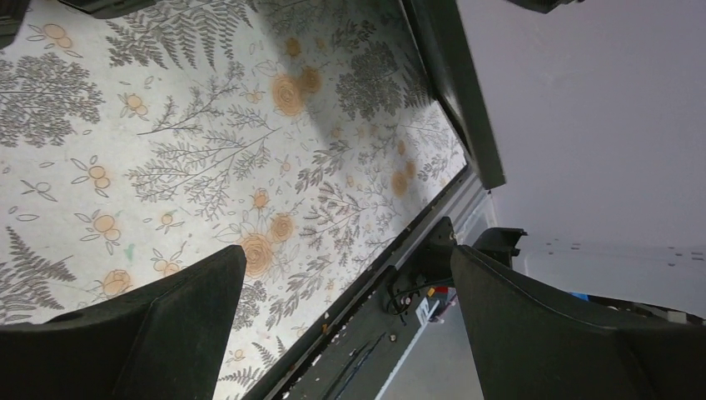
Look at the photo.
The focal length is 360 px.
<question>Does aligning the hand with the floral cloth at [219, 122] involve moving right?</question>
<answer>no</answer>
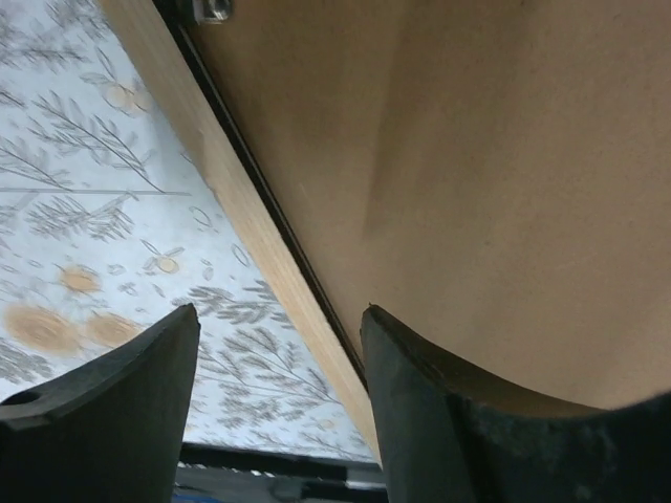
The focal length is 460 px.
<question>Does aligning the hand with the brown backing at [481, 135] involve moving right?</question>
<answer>yes</answer>
